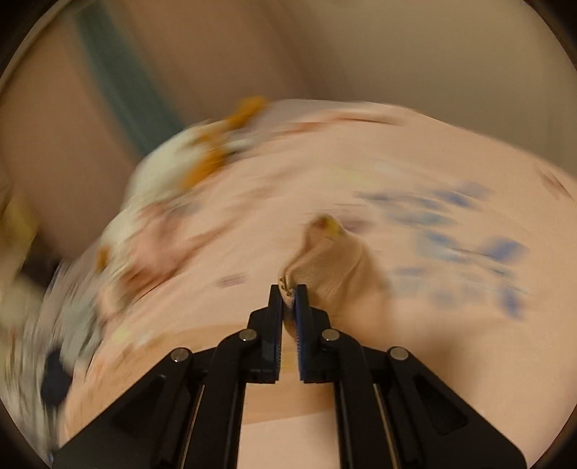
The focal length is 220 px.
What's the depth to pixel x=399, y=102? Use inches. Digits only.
31.2
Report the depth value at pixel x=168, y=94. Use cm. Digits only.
86.8
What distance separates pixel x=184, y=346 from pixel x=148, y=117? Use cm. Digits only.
116.7
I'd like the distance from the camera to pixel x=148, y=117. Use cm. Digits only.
88.4
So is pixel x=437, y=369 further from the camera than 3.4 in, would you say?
Yes
